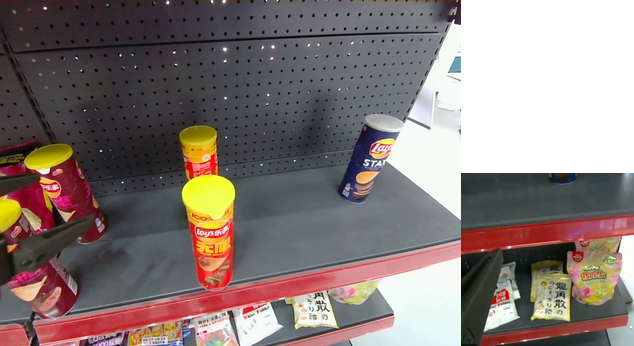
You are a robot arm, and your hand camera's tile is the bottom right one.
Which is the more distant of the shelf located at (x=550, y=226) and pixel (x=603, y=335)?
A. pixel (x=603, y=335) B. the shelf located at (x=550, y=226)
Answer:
A
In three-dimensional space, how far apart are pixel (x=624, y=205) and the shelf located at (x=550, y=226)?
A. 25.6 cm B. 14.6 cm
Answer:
B
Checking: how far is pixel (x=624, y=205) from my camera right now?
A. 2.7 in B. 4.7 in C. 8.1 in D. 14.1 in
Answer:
D
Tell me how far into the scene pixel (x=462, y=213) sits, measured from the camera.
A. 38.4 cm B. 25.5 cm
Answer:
A
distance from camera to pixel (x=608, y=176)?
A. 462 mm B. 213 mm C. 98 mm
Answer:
A
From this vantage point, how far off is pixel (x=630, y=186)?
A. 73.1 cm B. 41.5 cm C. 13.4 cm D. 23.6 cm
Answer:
B
